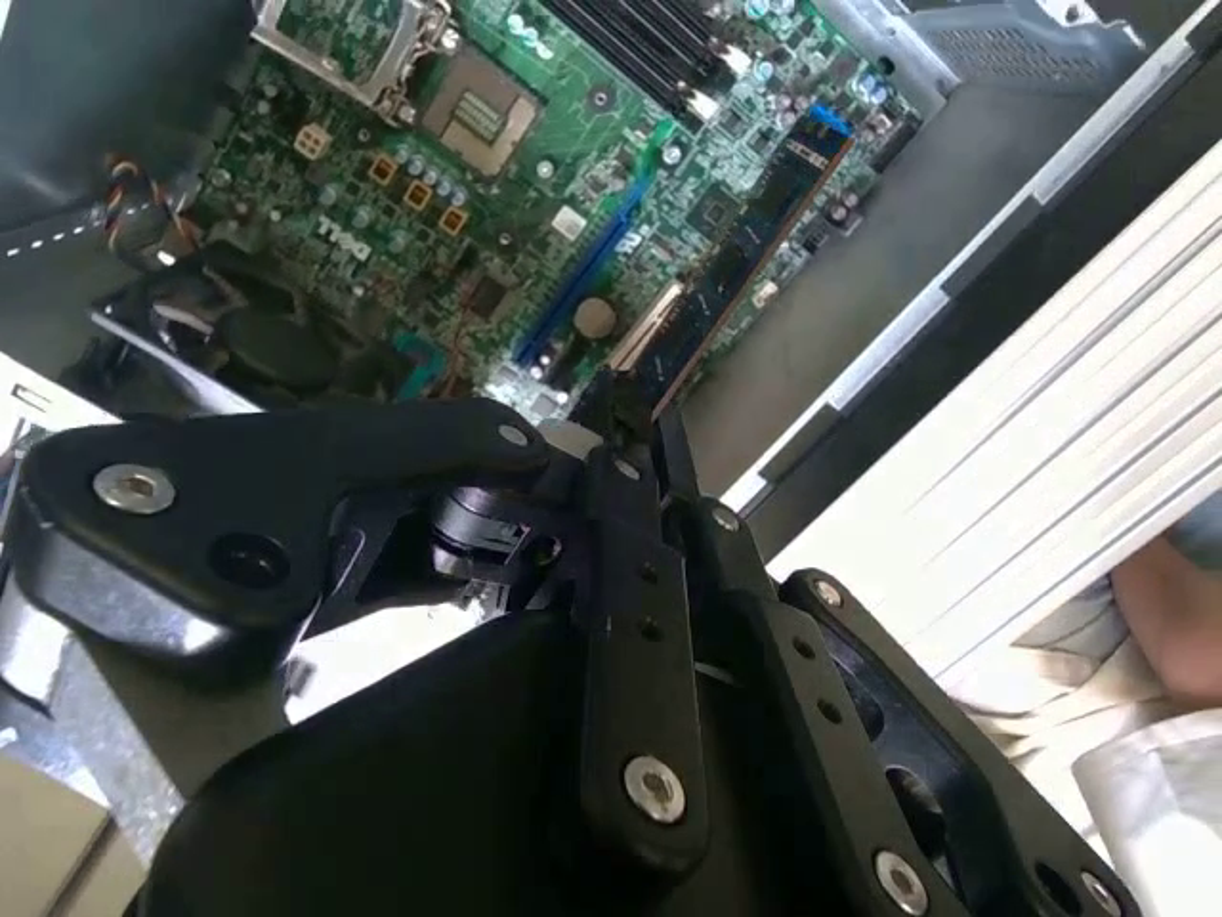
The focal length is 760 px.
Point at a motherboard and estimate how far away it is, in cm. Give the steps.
Position in the image: (510, 186)
Endpoints: (191, 211), (862, 211)
Size in pixels = 862 − 191 = 671 px
True size ≈ 30.7 cm
Depth = focal length × true size ÷ size in pixels = 760 × 30.7 ÷ 671 = 34.8 cm
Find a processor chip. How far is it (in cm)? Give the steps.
Position in the image: (482, 113)
Endpoints: (441, 86), (521, 139)
Size in pixels = √((521 − 441)² + (139 − 86)²) = 96 px
True size ≈ 3.9 cm
Depth = focal length × true size ÷ size in pixels = 760 × 3.9 ÷ 96 = 30.9 cm
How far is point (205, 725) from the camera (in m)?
0.06
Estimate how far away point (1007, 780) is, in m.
0.09
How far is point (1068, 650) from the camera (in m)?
0.70
